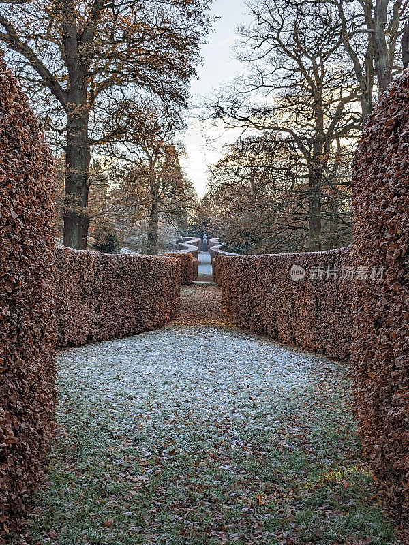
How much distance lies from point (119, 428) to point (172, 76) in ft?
34.6

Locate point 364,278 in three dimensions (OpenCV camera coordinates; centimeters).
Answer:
(148, 5, 373)

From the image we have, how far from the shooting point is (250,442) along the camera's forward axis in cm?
444

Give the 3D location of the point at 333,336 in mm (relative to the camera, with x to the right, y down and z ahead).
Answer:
(2588, 1277, 8070)

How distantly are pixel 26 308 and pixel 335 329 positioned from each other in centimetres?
626

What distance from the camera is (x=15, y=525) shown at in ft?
9.34

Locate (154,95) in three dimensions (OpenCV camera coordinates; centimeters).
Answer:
(-154, -545, 1241)

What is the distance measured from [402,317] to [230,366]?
5150mm

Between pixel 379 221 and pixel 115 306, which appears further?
pixel 115 306

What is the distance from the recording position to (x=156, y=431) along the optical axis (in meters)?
4.66

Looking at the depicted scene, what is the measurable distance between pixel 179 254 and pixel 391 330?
76.3 feet

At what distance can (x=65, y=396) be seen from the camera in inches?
219

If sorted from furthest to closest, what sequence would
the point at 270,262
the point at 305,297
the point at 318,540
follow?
1. the point at 270,262
2. the point at 305,297
3. the point at 318,540

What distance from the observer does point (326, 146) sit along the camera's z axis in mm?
12477

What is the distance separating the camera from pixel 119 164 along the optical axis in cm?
1322

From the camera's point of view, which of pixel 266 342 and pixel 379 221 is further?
pixel 266 342

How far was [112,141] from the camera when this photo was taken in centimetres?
1223

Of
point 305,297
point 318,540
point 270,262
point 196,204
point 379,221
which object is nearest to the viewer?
point 318,540

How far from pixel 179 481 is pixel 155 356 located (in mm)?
4757

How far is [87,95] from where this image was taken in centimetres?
1253

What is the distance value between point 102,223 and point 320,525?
1400 cm

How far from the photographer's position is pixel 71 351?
8141 millimetres

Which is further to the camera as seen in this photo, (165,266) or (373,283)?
(165,266)
